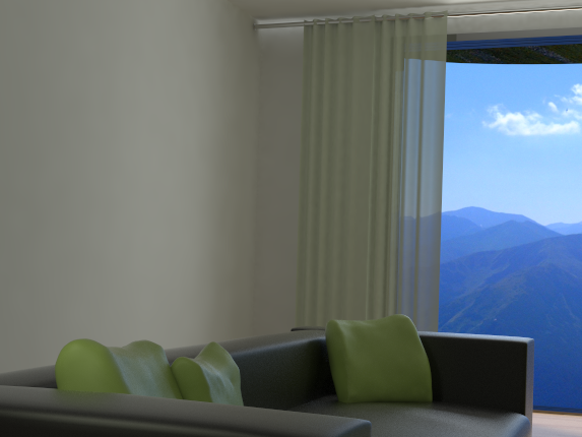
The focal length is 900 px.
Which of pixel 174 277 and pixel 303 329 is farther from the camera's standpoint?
pixel 174 277

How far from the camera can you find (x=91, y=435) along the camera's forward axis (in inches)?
58.0

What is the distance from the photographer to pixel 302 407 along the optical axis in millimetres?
3228

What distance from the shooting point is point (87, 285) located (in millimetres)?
4642

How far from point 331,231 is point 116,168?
178cm

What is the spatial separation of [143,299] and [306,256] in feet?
4.70

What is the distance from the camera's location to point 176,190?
546 cm

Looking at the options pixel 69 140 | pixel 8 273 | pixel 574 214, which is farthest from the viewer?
pixel 574 214

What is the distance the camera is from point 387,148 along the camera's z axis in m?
6.05

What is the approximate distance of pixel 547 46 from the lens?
38.7 ft

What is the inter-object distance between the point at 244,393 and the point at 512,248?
9.39 metres

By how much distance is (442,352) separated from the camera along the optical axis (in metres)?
3.59

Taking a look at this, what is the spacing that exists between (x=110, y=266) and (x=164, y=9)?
156 cm

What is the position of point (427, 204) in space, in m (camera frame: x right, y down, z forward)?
(0.90, -0.09, 5.90)

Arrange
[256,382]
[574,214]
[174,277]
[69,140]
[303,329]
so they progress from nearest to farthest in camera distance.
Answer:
[256,382] → [303,329] → [69,140] → [174,277] → [574,214]

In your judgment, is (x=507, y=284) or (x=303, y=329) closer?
(x=303, y=329)

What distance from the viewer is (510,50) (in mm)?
11888

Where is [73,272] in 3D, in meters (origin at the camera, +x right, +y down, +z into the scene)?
(-1.07, 0.27, 4.53)

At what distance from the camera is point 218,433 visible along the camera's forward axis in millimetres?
1392

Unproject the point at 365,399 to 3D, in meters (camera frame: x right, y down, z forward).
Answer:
(0.28, 0.69, 3.37)

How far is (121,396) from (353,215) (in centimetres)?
450

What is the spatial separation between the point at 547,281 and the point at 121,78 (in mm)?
8060

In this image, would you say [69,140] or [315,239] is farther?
[315,239]
